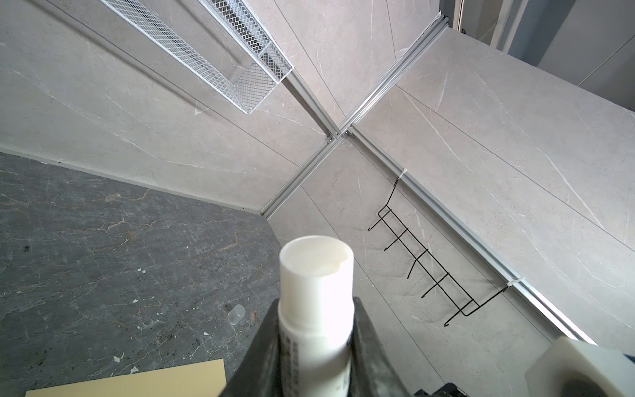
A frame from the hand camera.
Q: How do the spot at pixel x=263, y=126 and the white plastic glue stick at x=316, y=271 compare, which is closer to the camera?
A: the white plastic glue stick at x=316, y=271
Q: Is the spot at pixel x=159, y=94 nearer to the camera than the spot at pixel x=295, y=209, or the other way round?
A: the spot at pixel x=159, y=94
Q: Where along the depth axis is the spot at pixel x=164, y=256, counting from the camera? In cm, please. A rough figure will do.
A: 43 cm
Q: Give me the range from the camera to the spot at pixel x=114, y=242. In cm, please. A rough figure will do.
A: 37 cm
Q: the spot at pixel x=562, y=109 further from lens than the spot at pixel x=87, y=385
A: yes
